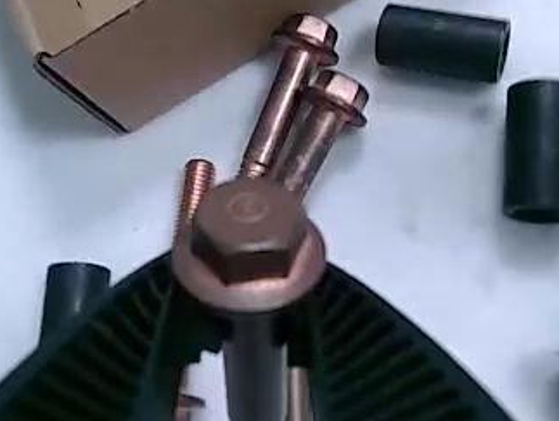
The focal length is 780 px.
For my depth test, please say which of pixel (201, 333) and pixel (120, 99) is the farther object.
Options: pixel (120, 99) | pixel (201, 333)
pixel (120, 99)
How far away from the viewer does pixel (442, 326) sit?
Options: 21 centimeters | 13 centimeters
21 centimeters
Please verify whether the lens is less than 8.2 centimeters from pixel (291, 234).
Options: No | Yes
No
Would you say pixel (416, 19) lies more than 40 centimeters from where the camera is?
Options: No | Yes
No
